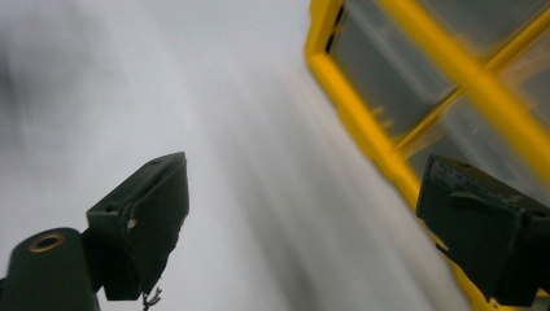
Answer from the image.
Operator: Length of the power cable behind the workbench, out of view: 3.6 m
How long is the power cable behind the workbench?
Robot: The power cable behind the workbench is 3.6 m long.
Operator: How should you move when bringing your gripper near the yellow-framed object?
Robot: Move slowly and keep your fingers clear of the yellow frame so that you don't knock it.
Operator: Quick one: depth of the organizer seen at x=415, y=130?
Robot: approx. 206 mm
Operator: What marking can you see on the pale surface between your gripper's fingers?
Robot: Soft, blurry grey streaks run diagonally across the pale surface.
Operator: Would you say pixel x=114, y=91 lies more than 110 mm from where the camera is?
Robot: yes
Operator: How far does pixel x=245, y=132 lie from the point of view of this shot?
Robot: approx. 257 mm
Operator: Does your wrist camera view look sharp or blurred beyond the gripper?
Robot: It looks blurred beyond the gripper, with streaks that suggest the camera was moving.
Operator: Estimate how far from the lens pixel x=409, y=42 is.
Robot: approx. 181 mm
